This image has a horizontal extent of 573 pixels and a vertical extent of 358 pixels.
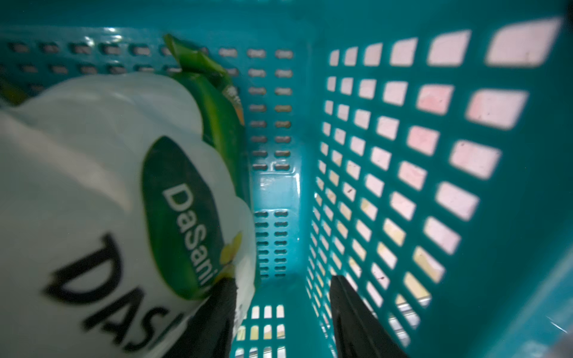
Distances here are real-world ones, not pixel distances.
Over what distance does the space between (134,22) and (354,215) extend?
168mm

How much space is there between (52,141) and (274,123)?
0.403 feet

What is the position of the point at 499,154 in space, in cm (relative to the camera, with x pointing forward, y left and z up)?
(5.7, -6.1, 0.5)

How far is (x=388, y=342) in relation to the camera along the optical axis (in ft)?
0.192

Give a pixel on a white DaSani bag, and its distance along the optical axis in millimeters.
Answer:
(93, 186), 51 millimeters

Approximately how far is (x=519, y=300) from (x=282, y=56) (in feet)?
0.486

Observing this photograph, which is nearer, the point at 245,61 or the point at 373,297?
the point at 373,297

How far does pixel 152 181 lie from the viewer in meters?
0.062

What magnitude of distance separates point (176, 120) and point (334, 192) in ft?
0.363

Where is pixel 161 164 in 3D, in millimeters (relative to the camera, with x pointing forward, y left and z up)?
(64, 39, 3)

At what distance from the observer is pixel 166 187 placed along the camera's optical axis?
6.5 centimetres

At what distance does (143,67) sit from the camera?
0.409 feet

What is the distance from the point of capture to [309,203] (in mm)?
188

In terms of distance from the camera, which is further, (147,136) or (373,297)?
(373,297)

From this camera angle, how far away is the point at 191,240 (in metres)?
0.071

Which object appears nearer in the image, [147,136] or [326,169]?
[147,136]

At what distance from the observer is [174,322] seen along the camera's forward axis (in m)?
0.067

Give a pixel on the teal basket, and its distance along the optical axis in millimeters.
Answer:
(279, 188), 183 millimeters

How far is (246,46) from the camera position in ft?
0.422
